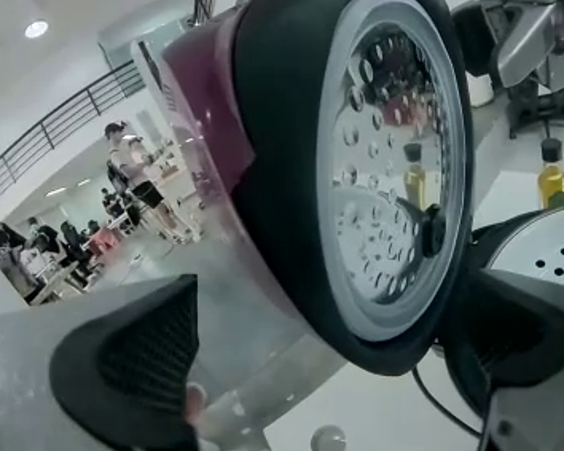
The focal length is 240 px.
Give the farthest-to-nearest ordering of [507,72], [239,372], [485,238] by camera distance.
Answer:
1. [239,372]
2. [485,238]
3. [507,72]

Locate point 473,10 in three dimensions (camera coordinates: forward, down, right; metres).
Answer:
(0.123, -0.202, 0.185)

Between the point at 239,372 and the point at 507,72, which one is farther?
the point at 239,372

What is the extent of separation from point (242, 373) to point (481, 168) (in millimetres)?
1970

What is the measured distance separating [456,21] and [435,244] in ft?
0.758

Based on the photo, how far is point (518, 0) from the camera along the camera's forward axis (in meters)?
0.077

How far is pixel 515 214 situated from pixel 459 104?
0.408 metres

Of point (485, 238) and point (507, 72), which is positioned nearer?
point (507, 72)

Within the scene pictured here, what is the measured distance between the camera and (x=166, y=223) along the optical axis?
298.1 cm

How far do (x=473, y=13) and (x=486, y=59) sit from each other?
5.8 cm

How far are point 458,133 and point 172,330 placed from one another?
0.867ft

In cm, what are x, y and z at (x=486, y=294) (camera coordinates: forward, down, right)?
(7.9, 3.4, 8.1)

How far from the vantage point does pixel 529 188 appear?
38.4cm

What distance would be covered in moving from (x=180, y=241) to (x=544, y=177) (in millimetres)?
3437

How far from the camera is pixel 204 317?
182.1 centimetres

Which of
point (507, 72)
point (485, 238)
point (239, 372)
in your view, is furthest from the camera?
point (239, 372)

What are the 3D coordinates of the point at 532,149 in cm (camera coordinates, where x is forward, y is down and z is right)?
(118.6, -46.9, 193.8)

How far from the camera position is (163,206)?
287.5 centimetres

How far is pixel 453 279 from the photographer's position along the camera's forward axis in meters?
0.196

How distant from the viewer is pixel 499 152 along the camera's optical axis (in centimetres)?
139.7

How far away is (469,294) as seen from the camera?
0.307 feet

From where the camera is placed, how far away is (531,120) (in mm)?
1229
